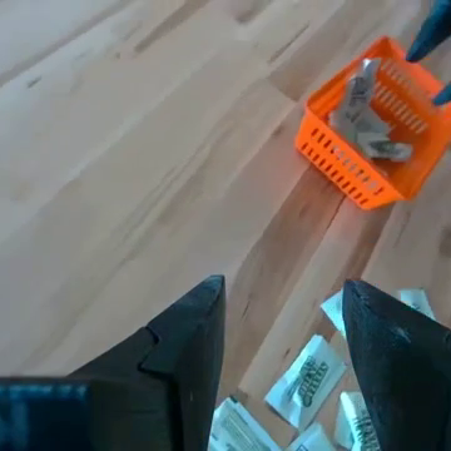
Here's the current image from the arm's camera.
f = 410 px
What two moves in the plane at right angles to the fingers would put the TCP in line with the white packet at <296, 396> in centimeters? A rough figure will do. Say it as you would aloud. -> Two centimetres to the right and fifteen centimetres down
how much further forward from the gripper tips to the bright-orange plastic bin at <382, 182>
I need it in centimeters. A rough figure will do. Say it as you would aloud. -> Twenty-two centimetres
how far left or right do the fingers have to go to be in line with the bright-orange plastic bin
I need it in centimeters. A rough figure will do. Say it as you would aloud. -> Nine centimetres to the right
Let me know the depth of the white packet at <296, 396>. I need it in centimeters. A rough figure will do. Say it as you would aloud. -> Twenty-eight centimetres
